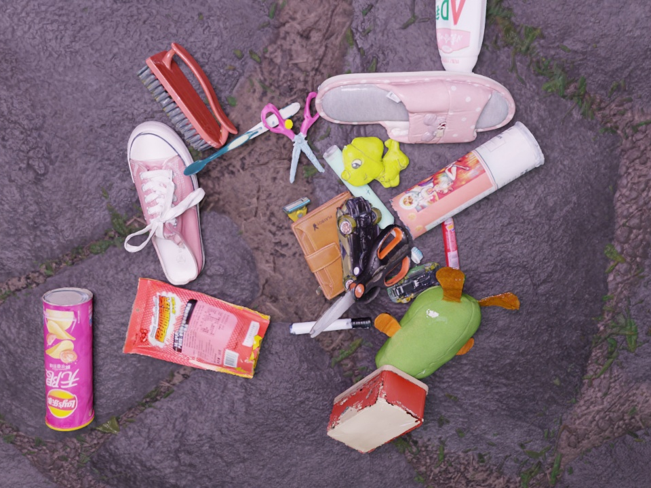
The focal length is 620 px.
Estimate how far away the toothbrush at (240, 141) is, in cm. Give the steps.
Edge pixels: (183, 172), (299, 104)
True span across the line of sight ≈ 18.6 cm
Span in pixels = √((299 − 183)² + (172 − 104)²) = 134 px
Distance = focal length × true span / span in pixels = 620 × 18.6 / 134 = 86.1 cm
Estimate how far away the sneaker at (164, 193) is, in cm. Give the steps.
Edge pixels: (169, 126), (169, 282)
True span across the line of sight ≈ 21.9 cm
Span in pixels = 282 − 126 = 156 px
Distance = focal length × true span / span in pixels = 620 × 21.9 / 156 = 87.0 cm
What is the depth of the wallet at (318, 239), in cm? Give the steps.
Edge pixels: (328, 200), (328, 300)
True span across the line of sight ≈ 14.8 cm
Span in pixels = 300 − 200 = 100 px
Distance = focal length × true span / span in pixels = 620 × 14.8 / 100 = 91.8 cm
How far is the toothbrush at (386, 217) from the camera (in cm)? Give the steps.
Edge pixels: (327, 149), (418, 261)
True span across the line of sight ≈ 21.5 cm
Span in pixels = √((418 − 327)² + (261 − 149)²) = 144 px
Distance = focal length × true span / span in pixels = 620 × 21.5 / 144 = 92.6 cm
